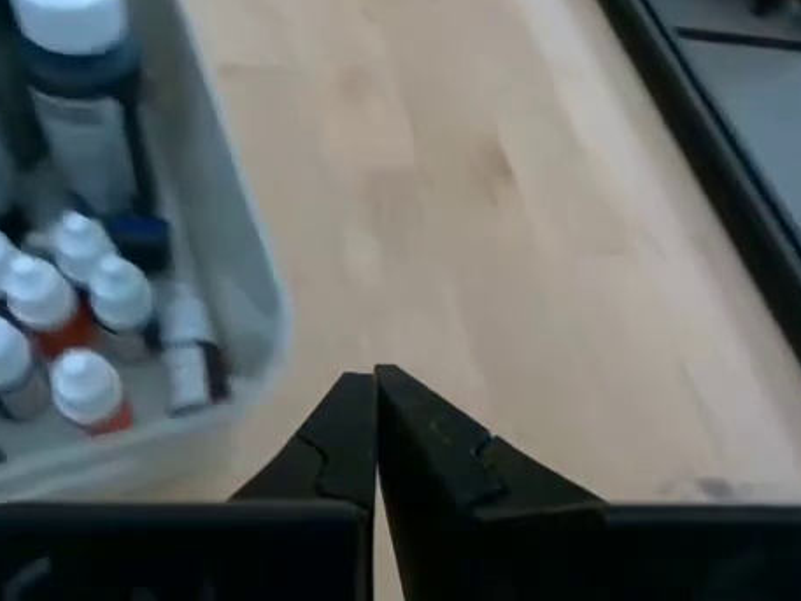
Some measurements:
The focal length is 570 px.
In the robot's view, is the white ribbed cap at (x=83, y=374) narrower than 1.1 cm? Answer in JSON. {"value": false}
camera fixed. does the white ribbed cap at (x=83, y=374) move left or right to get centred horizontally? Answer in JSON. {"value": "right"}
